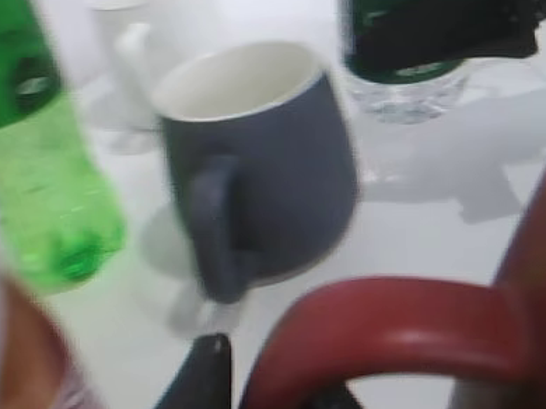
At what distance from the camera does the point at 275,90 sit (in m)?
0.32

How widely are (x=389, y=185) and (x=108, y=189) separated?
14.3 centimetres

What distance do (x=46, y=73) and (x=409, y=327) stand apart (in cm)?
24.6

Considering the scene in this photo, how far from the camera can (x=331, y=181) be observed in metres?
0.30

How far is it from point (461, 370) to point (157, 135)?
393mm

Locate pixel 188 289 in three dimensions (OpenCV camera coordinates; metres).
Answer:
(-0.039, 0.039, 0.318)

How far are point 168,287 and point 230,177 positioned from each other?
0.08 m

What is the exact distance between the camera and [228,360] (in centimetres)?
10.7

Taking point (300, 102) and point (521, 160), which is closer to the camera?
point (300, 102)

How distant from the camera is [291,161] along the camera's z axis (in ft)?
0.92

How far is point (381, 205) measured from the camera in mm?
340

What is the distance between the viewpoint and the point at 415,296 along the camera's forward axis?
0.277 ft

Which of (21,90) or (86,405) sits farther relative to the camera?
(21,90)

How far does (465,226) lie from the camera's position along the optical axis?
314 millimetres

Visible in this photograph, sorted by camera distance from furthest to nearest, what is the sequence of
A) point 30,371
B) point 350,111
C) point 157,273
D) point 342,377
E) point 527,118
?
point 350,111
point 527,118
point 157,273
point 30,371
point 342,377

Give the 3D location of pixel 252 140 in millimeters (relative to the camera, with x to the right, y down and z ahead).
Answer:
(-8, -25, 271)

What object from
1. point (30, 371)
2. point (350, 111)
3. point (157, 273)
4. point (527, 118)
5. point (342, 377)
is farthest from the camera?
point (350, 111)

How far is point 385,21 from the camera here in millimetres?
296

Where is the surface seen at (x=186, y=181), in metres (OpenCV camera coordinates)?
(-0.035, -0.009, 0.275)

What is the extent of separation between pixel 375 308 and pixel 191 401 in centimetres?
2.9

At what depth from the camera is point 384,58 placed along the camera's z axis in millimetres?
302

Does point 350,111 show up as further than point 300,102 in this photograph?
Yes

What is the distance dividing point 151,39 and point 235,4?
245mm
